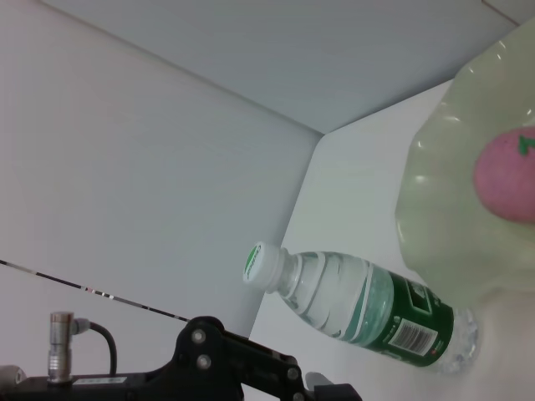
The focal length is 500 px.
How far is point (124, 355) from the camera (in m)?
0.738
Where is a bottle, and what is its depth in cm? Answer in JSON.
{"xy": [352, 300], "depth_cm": 34.2}
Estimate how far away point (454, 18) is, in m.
0.472
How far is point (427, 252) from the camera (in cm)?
39.7
